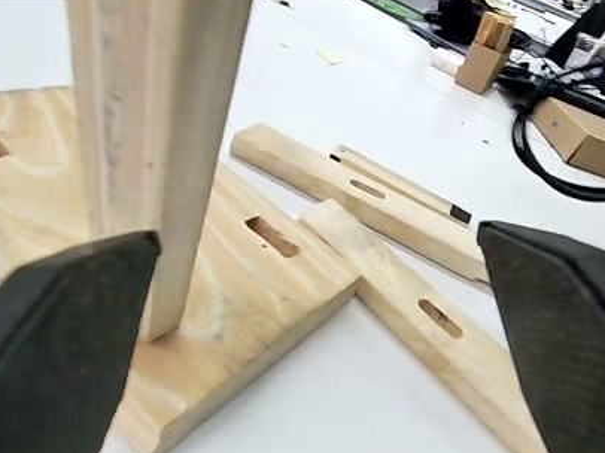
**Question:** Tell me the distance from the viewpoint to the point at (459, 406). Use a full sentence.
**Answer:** The estimated depth of the point at (459, 406) from the camera is 9.4 in.

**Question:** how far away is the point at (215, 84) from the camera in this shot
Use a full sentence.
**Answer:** The point at (215, 84) lies at roughly 4.2 in from the camera.

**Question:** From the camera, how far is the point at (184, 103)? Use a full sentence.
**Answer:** The point at (184, 103) has a depth from the camera of 4.1 in.

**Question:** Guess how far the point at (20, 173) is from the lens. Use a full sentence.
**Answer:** From the viewpoint of this photo, the point at (20, 173) is 8.8 in away.

